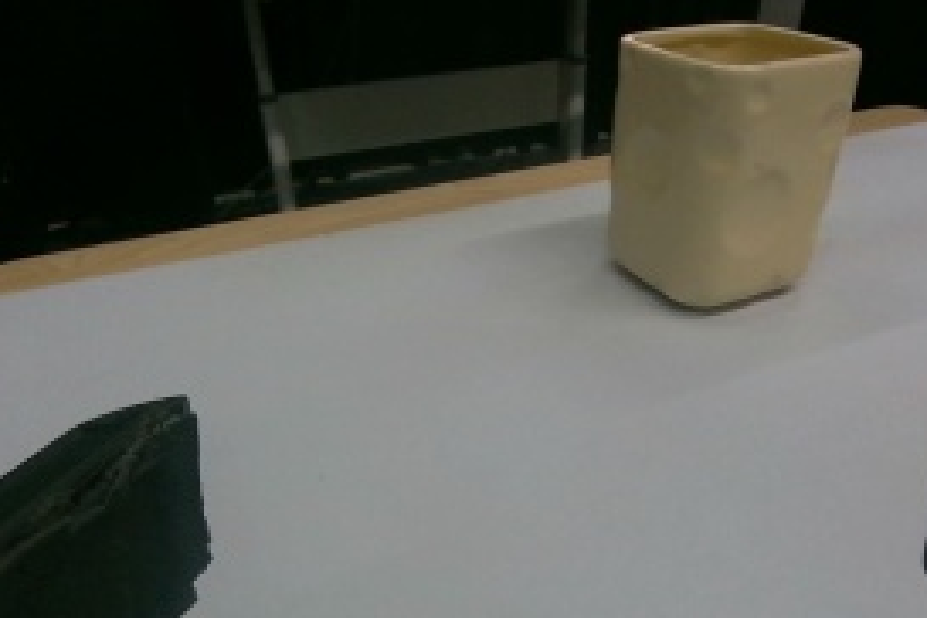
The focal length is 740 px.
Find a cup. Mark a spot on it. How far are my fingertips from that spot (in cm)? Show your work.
Where the fingertips would meet: pixel (558, 450), depth ≈ 11.4 cm
Cup: pixel (731, 157), depth ≈ 30.2 cm
Ahead = object depth − fingertip depth = 30.2 − 11.4 = 18.8 cm
Right of the fingertips ≈ 8.7 cm
Down from the fingertips ≈ -10.8 cm
Straight-line distance = √(ahead² + right² + down²) = √(18.8² + 8.7² + (-10.8)²) = 23.4 cm
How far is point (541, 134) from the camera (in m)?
1.889
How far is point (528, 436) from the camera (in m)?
0.279
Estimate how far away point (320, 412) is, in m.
0.293
